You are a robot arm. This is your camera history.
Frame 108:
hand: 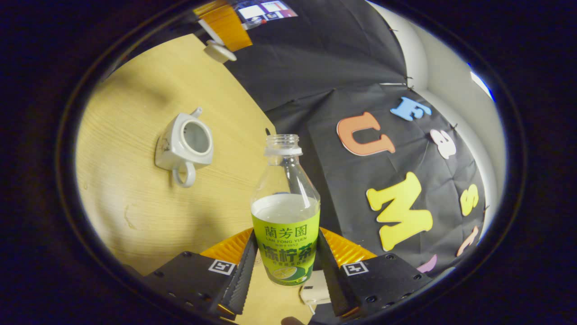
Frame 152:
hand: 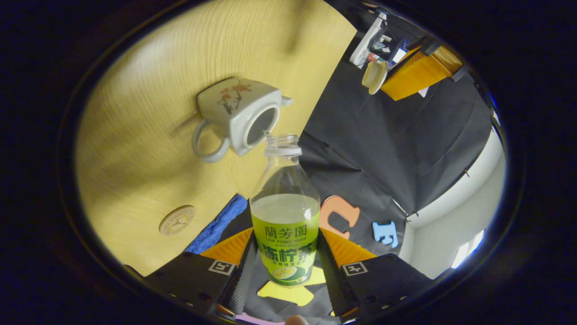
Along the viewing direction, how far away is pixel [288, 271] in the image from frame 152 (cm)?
11.0
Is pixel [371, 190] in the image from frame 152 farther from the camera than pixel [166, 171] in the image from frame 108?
Yes
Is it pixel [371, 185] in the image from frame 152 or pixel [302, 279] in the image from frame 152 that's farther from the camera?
pixel [371, 185] in the image from frame 152
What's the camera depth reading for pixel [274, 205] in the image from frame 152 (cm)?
10.1
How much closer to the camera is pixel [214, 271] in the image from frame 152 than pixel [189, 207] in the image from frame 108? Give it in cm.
8.6
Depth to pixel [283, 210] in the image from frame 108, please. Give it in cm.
10.1
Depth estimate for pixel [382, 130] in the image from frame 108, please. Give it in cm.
61.4
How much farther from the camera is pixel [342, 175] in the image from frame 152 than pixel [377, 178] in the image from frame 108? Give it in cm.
18.3
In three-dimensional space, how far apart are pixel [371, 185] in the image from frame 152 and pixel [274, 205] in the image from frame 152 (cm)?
90.8
